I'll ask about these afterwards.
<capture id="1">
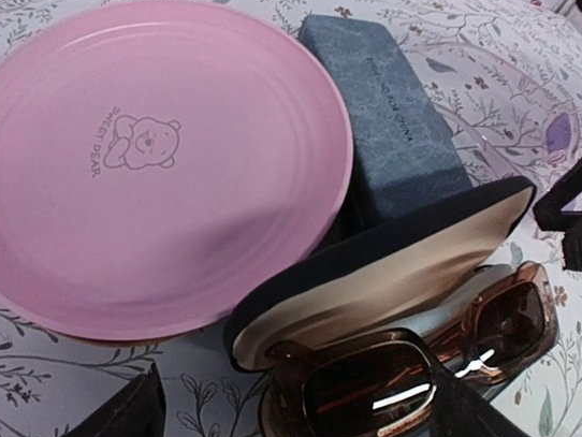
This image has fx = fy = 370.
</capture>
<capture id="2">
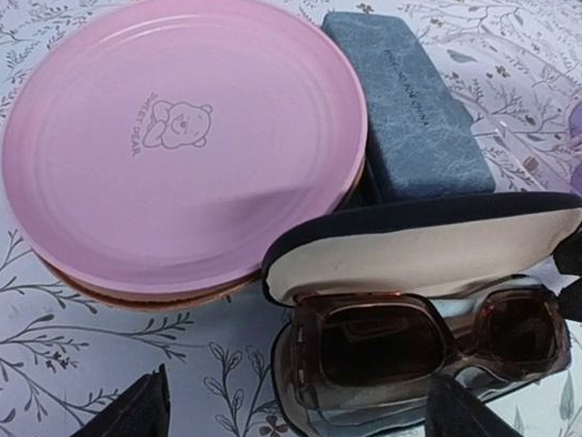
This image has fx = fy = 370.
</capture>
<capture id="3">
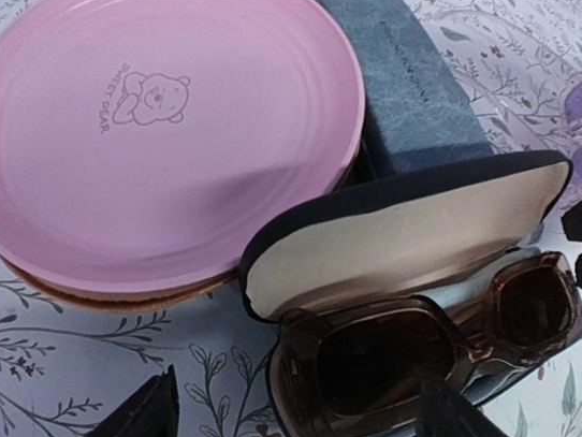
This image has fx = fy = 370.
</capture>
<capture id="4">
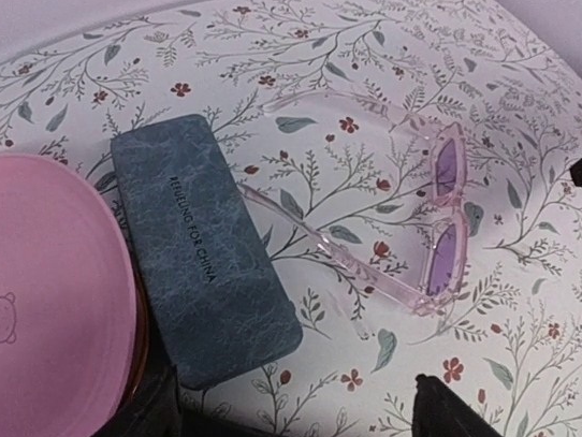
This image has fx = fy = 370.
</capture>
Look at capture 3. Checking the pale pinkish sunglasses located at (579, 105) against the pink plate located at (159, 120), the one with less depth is the pink plate.
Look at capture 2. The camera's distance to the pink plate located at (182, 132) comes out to 7.5 in.
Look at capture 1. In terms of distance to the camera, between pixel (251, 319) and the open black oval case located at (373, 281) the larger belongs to the open black oval case located at (373, 281).
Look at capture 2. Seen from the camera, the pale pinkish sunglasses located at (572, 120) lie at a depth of 10.0 in.
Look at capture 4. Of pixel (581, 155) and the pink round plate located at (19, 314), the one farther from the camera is pixel (581, 155).
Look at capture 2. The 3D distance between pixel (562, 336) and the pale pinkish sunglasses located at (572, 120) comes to 8.7 in.
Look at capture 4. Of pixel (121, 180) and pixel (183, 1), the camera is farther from pixel (183, 1).
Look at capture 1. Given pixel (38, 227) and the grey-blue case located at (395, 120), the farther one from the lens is the grey-blue case located at (395, 120).
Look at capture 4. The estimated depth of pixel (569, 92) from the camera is 16.1 in.
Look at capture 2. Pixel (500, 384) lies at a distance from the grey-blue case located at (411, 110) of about 5.9 in.
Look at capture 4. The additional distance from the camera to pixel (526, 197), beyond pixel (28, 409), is 5.7 in.
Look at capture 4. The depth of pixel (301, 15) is 14.4 in.
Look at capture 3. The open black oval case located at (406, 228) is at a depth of 4.5 in.
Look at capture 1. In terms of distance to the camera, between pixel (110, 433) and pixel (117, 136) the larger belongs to pixel (117, 136).
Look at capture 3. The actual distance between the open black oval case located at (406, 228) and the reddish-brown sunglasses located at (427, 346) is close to 1.8 in.
